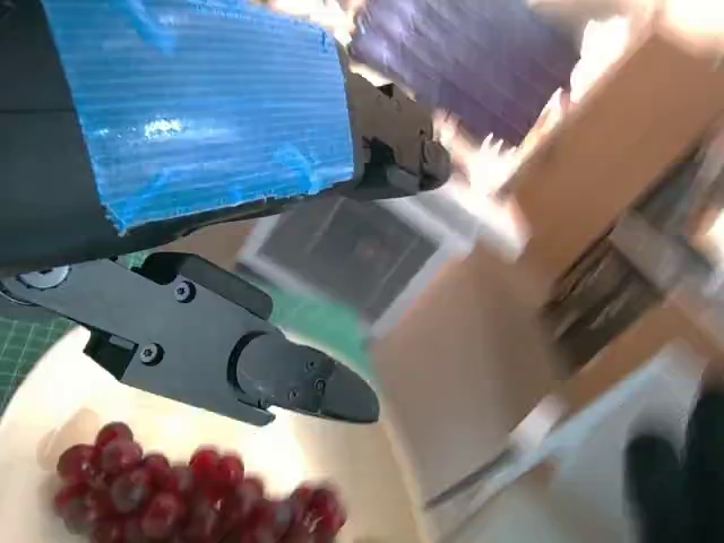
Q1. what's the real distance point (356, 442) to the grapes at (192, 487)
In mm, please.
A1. 130

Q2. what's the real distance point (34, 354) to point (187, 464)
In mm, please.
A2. 132

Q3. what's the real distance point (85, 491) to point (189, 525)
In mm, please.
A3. 57

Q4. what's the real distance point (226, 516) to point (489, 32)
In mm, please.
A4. 1364

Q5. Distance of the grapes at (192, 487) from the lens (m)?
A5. 0.236

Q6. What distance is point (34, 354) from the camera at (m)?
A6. 0.284

